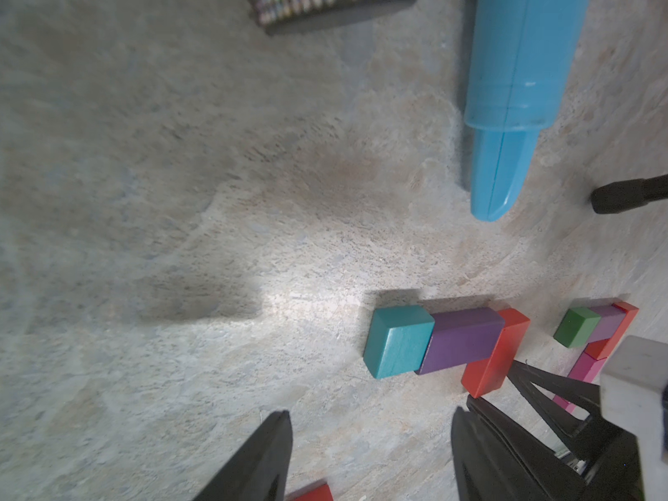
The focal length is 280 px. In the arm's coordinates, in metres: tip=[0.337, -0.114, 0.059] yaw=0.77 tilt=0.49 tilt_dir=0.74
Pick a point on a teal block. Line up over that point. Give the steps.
Teal block: pixel (402, 326)
Where the gripper would land: (327, 333)
Gap right in the image ≈ 0.032 m
Gap up in the image ≈ 0.001 m
Image right, in the arm's axes = (cos(yaw), sin(yaw)) = (cos(0.77), sin(0.77)) = (0.718, 0.696)
Image up, in the arm's axes = (-sin(yaw), cos(yaw)) = (-0.696, 0.718)
Move = gap right * image right + gap up * image up = 0.032 * (0.718, 0.696) + 0.001 * (-0.696, 0.718) = (0.022, 0.023) m
New position = tip + move = (0.337, -0.114) + (0.022, 0.023) = (0.359, -0.091) m
Distance to move = sqrt(0.022^2 + 0.023^2) = 0.032 m
Lined up already (within 0.02 m)? 0.032 >= 0.02, so no
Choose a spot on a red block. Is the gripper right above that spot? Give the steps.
Red block: pixel (485, 373)
Where the gripper would land: (327, 333)
Gap right in the image ≈ 0.102 m
Gap up in the image ≈ -0.063 m
Image right, in the arm's axes = (cos(yaw), sin(yaw)) = (cos(0.77), sin(0.77)) = (0.718, 0.696)
Image up, in the arm's axes = (-sin(yaw), cos(yaw)) = (-0.696, 0.718)
Move = gap right * image right + gap up * image up = 0.102 * (0.718, 0.696) + (-0.063) * (-0.696, 0.718) = (0.117, 0.026) m
New position = tip + move = (0.337, -0.114) + (0.117, 0.026) = (0.454, -0.088) m
Distance to move = sqrt(0.117^2 + 0.026^2) = 0.120 m
Lined up (within 0.02 m)? 0.120 >= 0.02, so no
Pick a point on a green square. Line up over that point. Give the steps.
Green square: pixel (580, 320)
Where the gripper would land: (327, 333)
Gap right in the image ≈ 0.215 m
Gap up in the image ≈ -0.063 m, after correcting for the viewing angle (in raw pixels, the point is above the landing spot)
Image right, in the arm's axes = (cos(yaw), sin(yaw)) = (cos(0.77), sin(0.77)) = (0.718, 0.696)
Image up, in the arm's axes = (-sin(yaw), cos(yaw)) = (-0.696, 0.718)
Move = gap right * image right + gap up * image up = 0.215 * (0.718, 0.696) + (-0.063) * (-0.696, 0.718) = (0.198, 0.104) m
New position = tip + move = (0.337, -0.114) + (0.198, 0.104) = (0.535, -0.010) m
Distance to move = sqrt(0.198^2 + 0.104^2) = 0.224 m
Lined up already (within 0.02 m)? 0.224 >= 0.02, so no
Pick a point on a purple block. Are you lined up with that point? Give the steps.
Purple block: pixel (466, 332)
Where the gripper would land: (327, 333)
Gap right in the image ≈ 0.075 m
Gap up in the image ≈ -0.018 m
Image right, in the arm's axes = (cos(yaw), sin(yaw)) = (cos(0.77), sin(0.77)) = (0.718, 0.696)
Image up, in the arm's axes = (-sin(yaw), cos(yaw)) = (-0.696, 0.718)
Move = gap right * image right + gap up * image up = 0.075 * (0.718, 0.696) + (-0.018) * (-0.696, 0.718) = (0.066, 0.039) m
New position = tip + move = (0.337, -0.114) + (0.066, 0.039) = (0.403, -0.075) m
Distance to move = sqrt(0.066^2 + 0.039^2) = 0.077 m
Lined up (within 0.02 m)? 0.077 >= 0.02, so no
